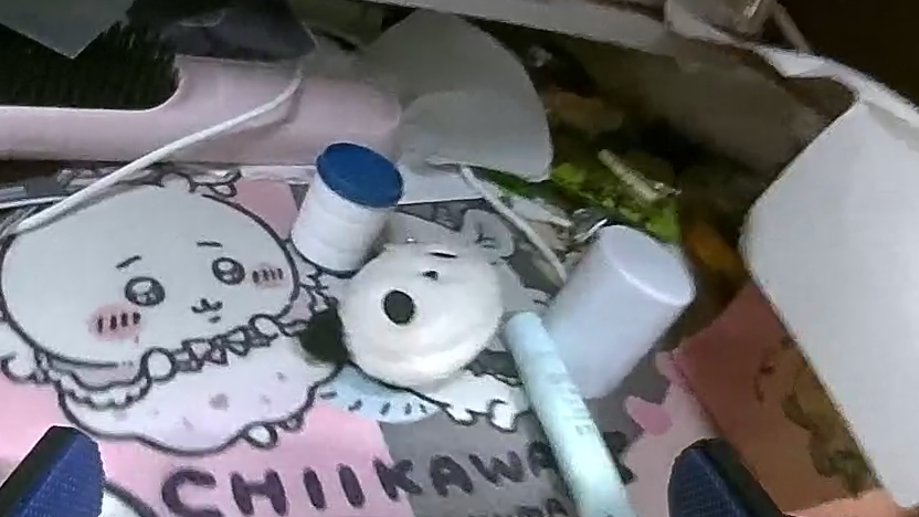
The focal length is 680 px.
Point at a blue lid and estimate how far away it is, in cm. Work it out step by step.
Position in the image: (358, 175)
Edge pixels: (319, 155), (401, 194)
Apparent size = √((401 - 319)² + (194 - 155)²) = 91 px
Physical size ≈ 3.0 cm
Depth = focal length × physical size / apparent size = 680 × 3.0 / 91 = 22.4 cm
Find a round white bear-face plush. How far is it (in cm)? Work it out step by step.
Position in the image: (424, 314)
Edge pixels: (414, 242), (430, 390)
Apparent size = √((430 - 414)² + (390 - 242)²) = 149 px
Physical size ≈ 4.5 cm
Depth = focal length × physical size / apparent size = 680 × 4.5 / 149 = 20.5 cm
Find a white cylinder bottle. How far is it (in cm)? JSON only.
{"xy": [618, 308], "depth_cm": 21.2}
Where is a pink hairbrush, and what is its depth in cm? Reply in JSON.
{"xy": [136, 104], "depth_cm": 21.7}
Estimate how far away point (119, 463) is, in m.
0.15
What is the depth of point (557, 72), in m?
0.42
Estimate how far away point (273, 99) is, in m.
0.25
